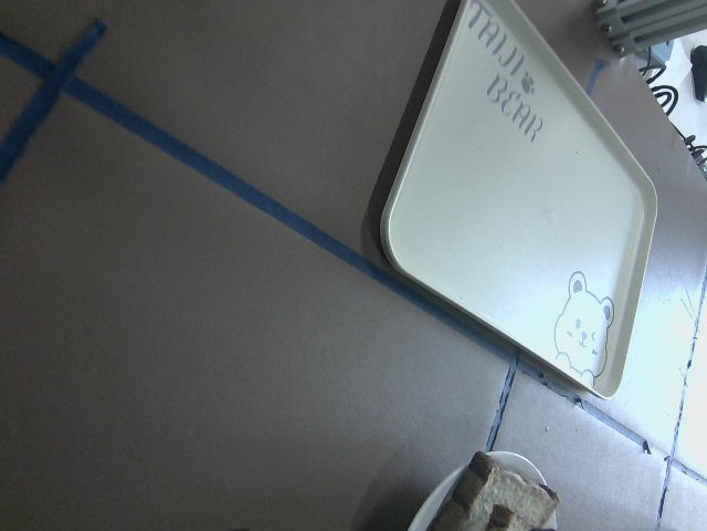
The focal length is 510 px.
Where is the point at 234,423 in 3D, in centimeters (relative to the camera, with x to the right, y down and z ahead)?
(-6.8, 8.8, 29.2)

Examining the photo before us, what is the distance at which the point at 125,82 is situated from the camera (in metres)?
0.26

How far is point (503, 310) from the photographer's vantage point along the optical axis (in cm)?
44.3

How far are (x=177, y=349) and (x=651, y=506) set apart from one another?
0.64 meters

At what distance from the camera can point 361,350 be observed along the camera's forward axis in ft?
1.15

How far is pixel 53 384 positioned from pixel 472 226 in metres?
0.31

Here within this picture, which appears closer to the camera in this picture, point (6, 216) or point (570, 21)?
point (6, 216)

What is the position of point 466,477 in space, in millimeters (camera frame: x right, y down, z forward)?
(79, 147, 361)

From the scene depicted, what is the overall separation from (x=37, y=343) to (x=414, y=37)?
0.31 m

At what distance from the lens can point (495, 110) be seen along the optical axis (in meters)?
0.44

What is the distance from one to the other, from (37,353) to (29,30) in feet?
0.48

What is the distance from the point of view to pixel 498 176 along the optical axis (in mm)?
443

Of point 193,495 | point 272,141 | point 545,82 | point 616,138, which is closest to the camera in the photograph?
point 193,495

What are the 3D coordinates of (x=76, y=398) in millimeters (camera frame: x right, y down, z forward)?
(-131, 62, 243)

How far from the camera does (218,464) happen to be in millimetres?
286

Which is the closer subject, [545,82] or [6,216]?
[6,216]

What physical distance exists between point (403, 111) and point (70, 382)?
0.890ft

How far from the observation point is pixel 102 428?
249 millimetres

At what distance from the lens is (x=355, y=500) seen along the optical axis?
345 millimetres

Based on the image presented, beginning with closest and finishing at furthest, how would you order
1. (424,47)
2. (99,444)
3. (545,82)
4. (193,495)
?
1. (99,444)
2. (193,495)
3. (424,47)
4. (545,82)

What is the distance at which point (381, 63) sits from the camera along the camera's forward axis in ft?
1.18

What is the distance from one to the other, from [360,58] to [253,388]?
0.23m

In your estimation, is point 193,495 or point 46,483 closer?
point 46,483
